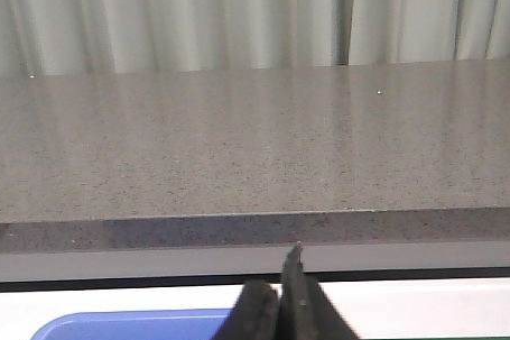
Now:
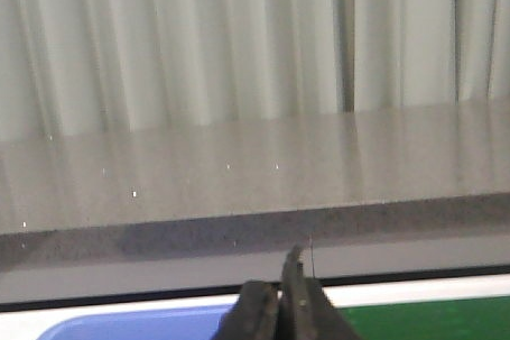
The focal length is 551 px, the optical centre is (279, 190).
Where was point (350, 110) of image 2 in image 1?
[344, 63]
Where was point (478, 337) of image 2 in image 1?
out of view
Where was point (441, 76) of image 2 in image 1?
[441, 31]
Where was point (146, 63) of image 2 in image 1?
[132, 0]
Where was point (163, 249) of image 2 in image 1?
[152, 243]
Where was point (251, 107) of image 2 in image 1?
[243, 53]
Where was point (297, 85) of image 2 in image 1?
[292, 32]
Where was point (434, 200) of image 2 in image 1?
[423, 211]
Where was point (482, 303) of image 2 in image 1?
out of view
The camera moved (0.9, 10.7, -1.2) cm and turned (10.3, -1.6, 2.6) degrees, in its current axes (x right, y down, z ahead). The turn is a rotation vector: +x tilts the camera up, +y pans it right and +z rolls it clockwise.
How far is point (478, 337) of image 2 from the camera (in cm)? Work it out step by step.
Same point in image 1: out of view, so can't triangulate
Depth ≈ 37.8 cm
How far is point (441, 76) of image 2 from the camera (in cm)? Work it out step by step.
Same point in image 1: (441, 31)
Lens distortion: small
Corrected for the turn = (441, 31) rotated by (-10.3, 1.6, -2.6) degrees = (447, 126)
Parallax in y = 126 - 76 = 50 px
Pixels from centre = 126 - 190 = -64 px
Depth = (focal length × move down - pixels from centre × move ahead) / parallax = (551 × 10.7 - (-64) × (-1.2)) / 50 = (5895.7 - 76.8) / 50 = 5818.9 / 50 = 116.4 cm
